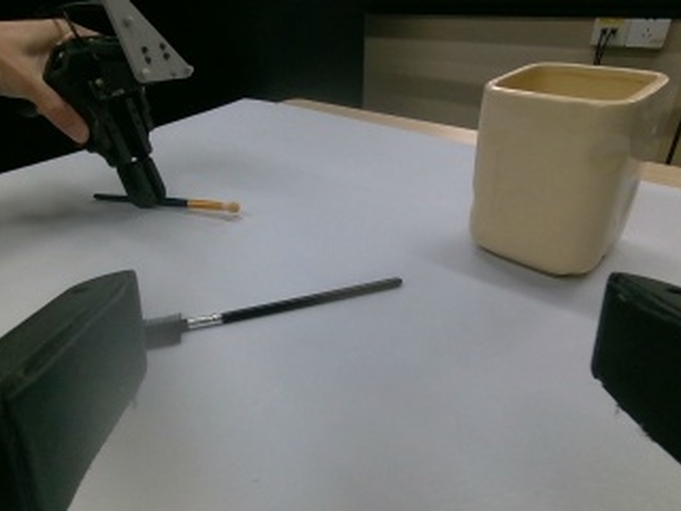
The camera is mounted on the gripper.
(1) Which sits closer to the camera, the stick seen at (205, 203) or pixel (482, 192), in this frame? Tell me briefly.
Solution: pixel (482, 192)
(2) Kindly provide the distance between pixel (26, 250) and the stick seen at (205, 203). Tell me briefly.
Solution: That's roughly 5.8 in.
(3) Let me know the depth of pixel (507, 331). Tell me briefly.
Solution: Depth: 10.2 in.
